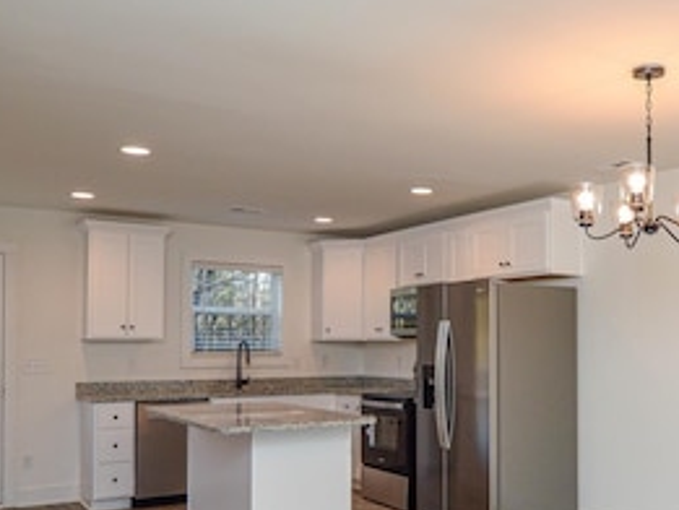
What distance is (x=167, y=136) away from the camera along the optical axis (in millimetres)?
4490

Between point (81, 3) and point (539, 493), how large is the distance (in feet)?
13.2

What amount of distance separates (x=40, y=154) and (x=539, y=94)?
298cm

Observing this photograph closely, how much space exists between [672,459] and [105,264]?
15.3 feet

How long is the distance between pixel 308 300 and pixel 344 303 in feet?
1.56

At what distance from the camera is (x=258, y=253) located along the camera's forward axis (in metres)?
7.80

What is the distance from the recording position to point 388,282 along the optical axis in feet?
24.1

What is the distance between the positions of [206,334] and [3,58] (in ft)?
14.4

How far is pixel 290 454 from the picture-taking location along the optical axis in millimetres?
4664

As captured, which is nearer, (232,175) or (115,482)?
(232,175)

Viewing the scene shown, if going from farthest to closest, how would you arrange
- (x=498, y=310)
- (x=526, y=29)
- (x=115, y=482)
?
(x=115, y=482) → (x=498, y=310) → (x=526, y=29)

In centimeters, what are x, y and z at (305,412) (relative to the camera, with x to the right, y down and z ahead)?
(-20, 101, 515)

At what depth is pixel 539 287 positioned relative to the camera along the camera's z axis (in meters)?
5.46

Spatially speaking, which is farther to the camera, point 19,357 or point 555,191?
point 19,357

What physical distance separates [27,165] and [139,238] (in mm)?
1840

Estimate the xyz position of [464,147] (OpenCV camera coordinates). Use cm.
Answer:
(70, -58, 444)

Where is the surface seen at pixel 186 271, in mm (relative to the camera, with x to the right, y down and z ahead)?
(-1324, 176, 7471)

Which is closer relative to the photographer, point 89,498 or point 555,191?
point 555,191

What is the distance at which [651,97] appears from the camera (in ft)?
11.4

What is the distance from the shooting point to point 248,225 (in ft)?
24.6

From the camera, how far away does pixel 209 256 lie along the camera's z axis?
24.9 ft

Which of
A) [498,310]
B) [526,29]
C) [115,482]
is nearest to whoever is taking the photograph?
[526,29]

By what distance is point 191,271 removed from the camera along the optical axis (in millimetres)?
7497
